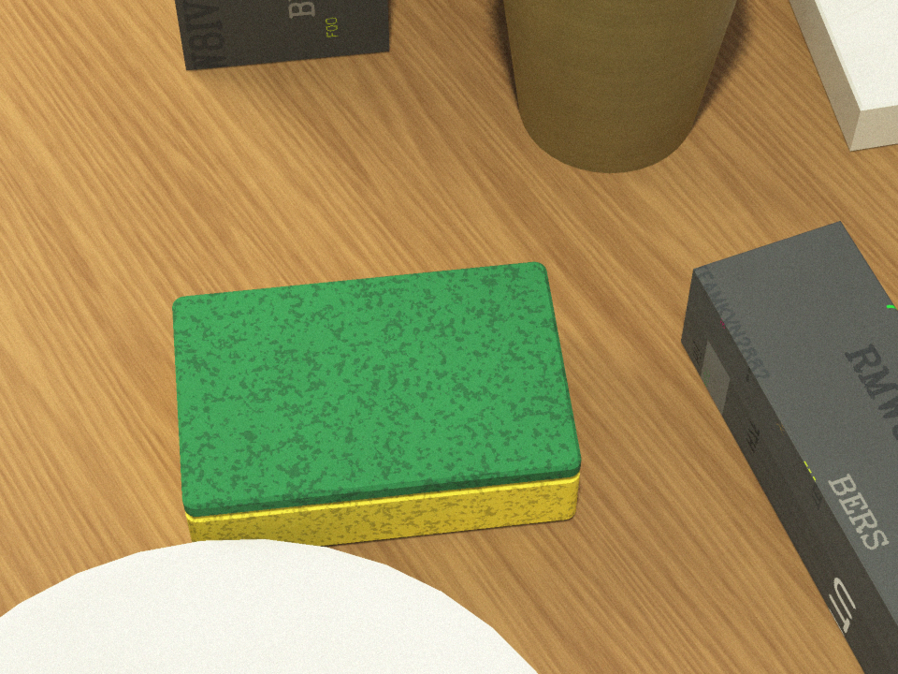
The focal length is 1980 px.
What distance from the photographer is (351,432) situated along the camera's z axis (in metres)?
0.530

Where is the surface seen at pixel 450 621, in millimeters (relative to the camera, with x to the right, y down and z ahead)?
(0, 73, 509)

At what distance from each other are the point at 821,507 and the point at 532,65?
161 millimetres

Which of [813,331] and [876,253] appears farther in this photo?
[876,253]

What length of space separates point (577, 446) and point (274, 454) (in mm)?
81

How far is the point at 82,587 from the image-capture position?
514 mm

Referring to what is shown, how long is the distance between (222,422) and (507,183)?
5.34 inches

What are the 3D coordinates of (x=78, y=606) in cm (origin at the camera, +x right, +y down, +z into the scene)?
(-9.6, 7.0, 51.3)

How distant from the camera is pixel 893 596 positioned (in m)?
0.494

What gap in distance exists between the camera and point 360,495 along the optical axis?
522 millimetres

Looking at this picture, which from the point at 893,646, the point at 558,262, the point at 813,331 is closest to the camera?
the point at 893,646

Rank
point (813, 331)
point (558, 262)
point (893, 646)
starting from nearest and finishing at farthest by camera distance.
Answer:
1. point (893, 646)
2. point (813, 331)
3. point (558, 262)

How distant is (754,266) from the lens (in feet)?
1.808

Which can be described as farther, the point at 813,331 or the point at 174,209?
the point at 174,209

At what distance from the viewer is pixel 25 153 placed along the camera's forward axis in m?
0.623

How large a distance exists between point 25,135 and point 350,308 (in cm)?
14.2

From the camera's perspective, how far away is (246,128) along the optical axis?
62.9cm

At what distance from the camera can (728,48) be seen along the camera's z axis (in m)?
0.648

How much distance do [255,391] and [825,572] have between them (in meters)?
0.160

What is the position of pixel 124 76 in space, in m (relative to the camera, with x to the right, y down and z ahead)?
(-0.105, -0.084, 0.641)

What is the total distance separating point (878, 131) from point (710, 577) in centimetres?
16.3

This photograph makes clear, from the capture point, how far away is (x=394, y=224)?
60.7 cm

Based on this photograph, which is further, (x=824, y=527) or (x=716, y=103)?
(x=716, y=103)
